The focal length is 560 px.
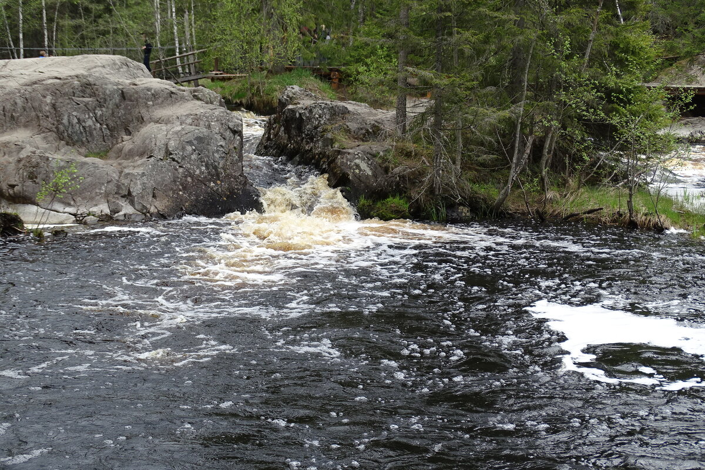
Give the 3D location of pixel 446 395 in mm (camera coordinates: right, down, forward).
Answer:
(1020, 1743, 6109)

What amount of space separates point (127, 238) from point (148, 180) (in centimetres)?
247

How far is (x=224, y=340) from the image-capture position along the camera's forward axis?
7.42 m

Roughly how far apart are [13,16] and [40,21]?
250cm

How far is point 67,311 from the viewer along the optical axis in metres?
8.11

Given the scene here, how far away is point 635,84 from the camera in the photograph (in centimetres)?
1509

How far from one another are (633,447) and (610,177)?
41.3ft

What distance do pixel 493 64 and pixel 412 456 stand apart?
44.6 ft

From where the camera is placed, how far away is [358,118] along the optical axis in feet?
59.8

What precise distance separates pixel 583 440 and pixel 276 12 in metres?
27.2

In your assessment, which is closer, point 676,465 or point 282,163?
point 676,465

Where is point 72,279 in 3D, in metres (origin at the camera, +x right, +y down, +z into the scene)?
(-4.72, 0.75, 9.47)

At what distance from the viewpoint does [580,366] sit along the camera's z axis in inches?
268

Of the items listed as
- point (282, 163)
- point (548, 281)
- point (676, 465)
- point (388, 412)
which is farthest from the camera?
point (282, 163)

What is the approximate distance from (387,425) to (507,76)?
13.4 m

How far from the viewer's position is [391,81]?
48.4ft

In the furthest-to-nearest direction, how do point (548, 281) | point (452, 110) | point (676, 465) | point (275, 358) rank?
1. point (452, 110)
2. point (548, 281)
3. point (275, 358)
4. point (676, 465)

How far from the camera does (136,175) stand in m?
14.1

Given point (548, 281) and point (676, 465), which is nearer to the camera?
point (676, 465)

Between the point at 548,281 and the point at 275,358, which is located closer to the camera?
the point at 275,358

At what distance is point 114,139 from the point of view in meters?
15.5

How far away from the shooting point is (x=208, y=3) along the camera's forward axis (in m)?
34.5

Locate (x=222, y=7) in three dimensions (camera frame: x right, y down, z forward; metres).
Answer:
(-6.71, -11.72, 28.95)
